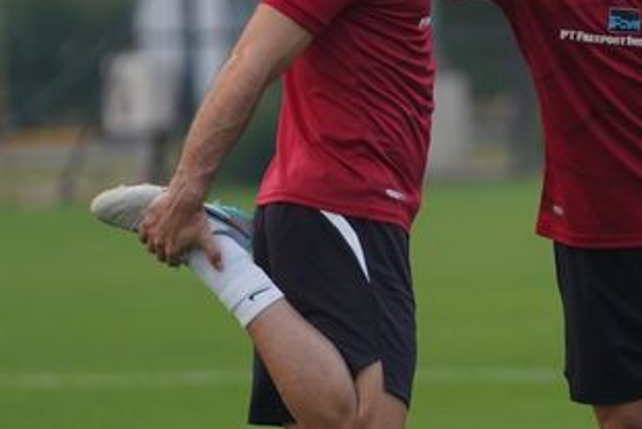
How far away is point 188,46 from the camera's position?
1147 inches

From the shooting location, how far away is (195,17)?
96.3 feet

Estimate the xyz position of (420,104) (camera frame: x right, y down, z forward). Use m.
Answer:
(0.26, -0.29, 6.93)

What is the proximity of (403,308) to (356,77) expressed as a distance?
0.61 metres

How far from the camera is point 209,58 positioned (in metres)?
30.8

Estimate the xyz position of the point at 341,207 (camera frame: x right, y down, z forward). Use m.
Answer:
(0.05, -0.02, 6.78)

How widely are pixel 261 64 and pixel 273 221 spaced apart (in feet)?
1.66

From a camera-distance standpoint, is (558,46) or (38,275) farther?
(38,275)

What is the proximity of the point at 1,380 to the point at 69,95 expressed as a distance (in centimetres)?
1755

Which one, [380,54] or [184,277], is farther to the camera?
[184,277]

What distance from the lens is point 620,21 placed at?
7.33 metres

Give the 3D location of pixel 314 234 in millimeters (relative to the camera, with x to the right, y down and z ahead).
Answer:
(-16, 50, 6784)

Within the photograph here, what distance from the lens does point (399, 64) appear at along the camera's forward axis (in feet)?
22.5

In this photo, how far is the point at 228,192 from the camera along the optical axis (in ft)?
92.9

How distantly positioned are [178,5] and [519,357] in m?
16.5

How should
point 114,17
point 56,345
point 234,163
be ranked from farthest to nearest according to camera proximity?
1. point 114,17
2. point 234,163
3. point 56,345

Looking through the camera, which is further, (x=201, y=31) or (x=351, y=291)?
(x=201, y=31)

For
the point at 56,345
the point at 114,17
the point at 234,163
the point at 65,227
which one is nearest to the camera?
the point at 56,345

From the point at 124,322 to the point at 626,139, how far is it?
31.8 feet

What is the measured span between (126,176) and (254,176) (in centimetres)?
183

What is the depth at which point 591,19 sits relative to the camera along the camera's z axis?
7.35 m

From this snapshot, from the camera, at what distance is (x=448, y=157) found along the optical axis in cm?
3102

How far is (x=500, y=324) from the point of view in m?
16.2
